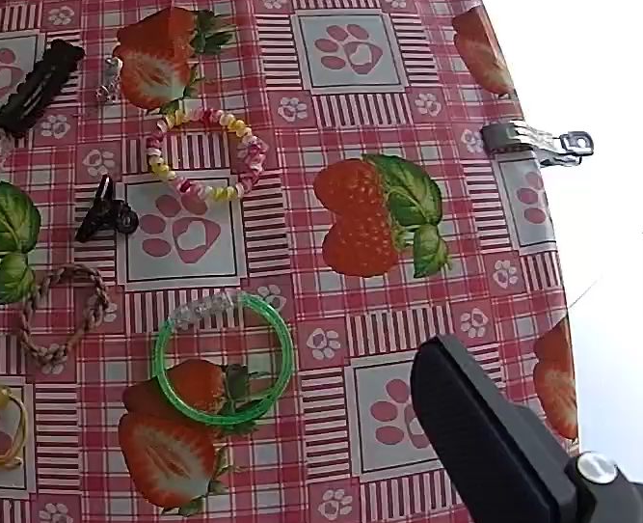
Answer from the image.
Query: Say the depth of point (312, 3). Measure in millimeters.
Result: I'd estimate 408 millimeters.
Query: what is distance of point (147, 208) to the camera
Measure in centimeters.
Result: Maybe 34.5 centimeters.
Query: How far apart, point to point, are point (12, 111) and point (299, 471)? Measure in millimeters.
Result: approx 286 millimeters
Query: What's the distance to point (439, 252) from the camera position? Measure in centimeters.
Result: Roughly 37.4 centimeters.
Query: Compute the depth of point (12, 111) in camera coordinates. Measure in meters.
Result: 0.334 meters, roughly.
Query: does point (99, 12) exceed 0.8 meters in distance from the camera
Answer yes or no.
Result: No.
